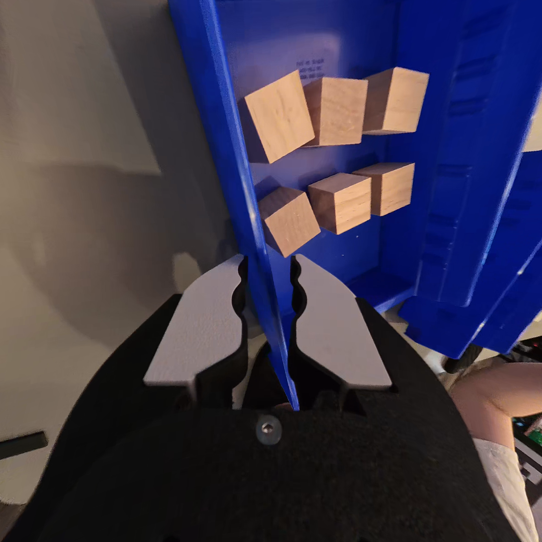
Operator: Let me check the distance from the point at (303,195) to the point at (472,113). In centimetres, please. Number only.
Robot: 14.6
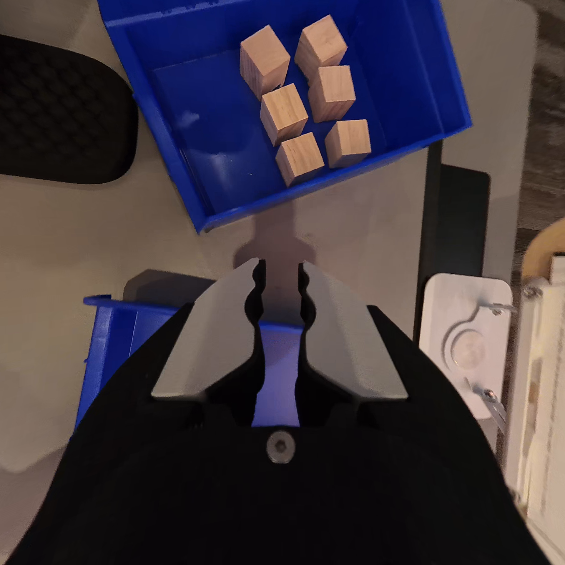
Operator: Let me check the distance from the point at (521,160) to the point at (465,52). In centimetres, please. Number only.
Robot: 18.8
